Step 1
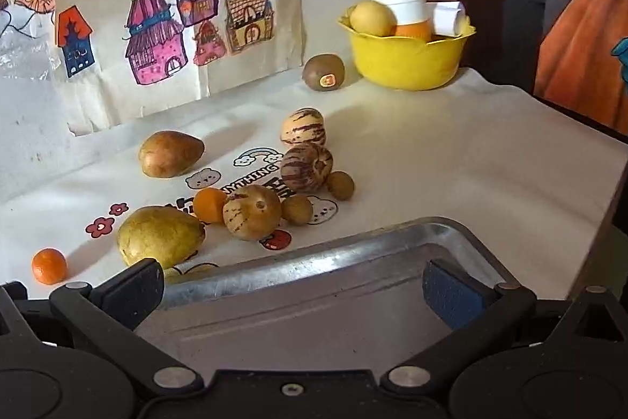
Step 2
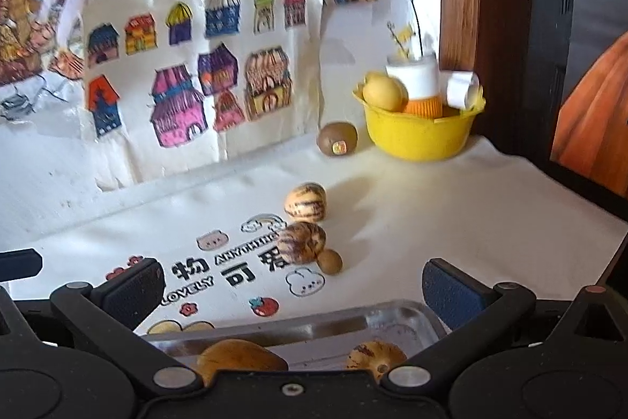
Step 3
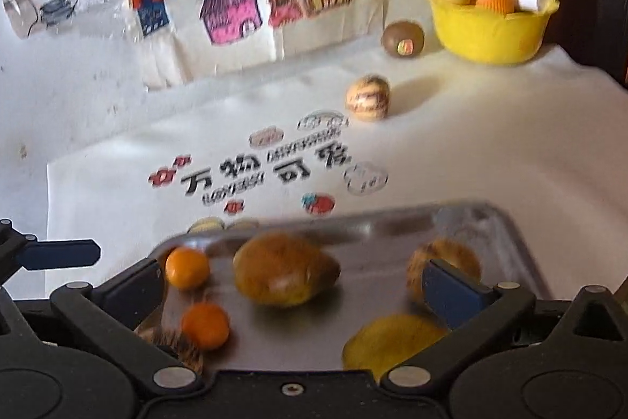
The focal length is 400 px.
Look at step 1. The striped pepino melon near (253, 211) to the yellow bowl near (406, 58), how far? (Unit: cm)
33 cm or so.

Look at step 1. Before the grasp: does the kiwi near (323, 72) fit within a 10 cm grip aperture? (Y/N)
Y

